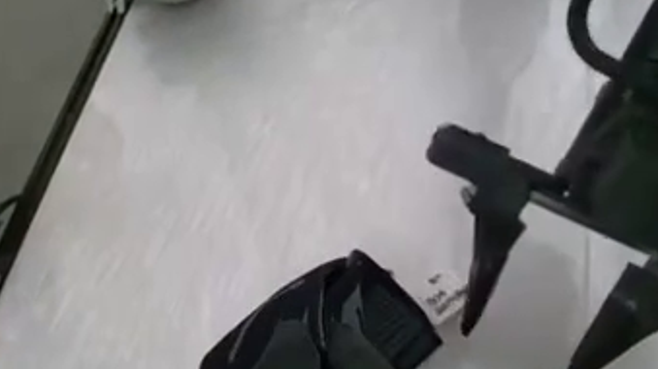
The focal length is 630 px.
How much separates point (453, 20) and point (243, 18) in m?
0.189

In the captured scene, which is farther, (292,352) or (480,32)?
(480,32)

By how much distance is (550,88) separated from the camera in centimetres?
53.0

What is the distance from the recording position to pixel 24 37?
1890 mm

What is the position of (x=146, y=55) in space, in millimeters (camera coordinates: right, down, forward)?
(-172, -121, 589)

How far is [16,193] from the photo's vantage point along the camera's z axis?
514mm

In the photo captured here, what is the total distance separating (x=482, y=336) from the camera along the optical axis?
1.414 ft

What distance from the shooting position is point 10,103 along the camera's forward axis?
1765 millimetres

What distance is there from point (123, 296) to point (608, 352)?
0.326 m

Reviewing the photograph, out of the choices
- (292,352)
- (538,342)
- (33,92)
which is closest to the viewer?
(292,352)

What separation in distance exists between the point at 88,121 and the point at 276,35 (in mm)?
187

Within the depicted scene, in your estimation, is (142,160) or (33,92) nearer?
(142,160)

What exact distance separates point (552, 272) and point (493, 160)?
0.168 m

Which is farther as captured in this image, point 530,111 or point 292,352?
point 530,111

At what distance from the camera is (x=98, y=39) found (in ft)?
1.984

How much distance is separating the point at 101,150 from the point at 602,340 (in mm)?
408

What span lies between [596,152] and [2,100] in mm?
1827

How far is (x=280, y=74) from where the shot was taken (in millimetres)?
561

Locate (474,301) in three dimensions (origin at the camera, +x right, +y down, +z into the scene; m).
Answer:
(0.079, 0.065, 0.354)

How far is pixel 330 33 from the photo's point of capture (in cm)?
58.1

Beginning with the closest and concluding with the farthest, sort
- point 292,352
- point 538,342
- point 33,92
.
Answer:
1. point 292,352
2. point 538,342
3. point 33,92

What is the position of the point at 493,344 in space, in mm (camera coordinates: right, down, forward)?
(109, 108, 428)

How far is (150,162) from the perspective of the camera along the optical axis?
1.720ft
